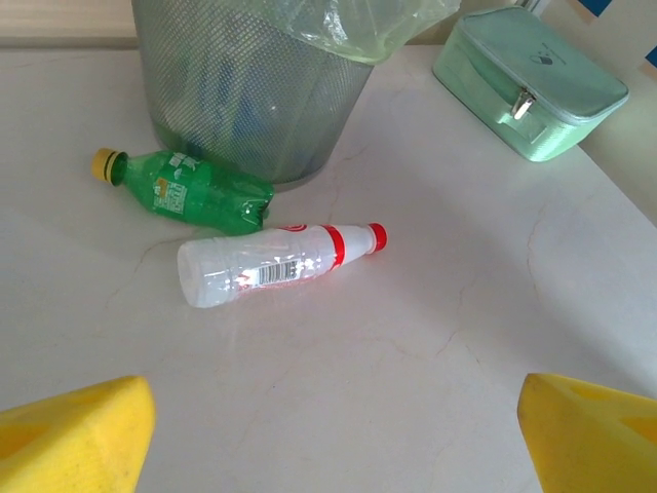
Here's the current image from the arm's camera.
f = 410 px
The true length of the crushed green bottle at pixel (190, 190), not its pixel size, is 16.0 cm.
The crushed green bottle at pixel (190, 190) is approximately 5.9 cm in width.
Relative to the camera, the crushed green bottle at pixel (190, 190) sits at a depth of 35.2 cm.
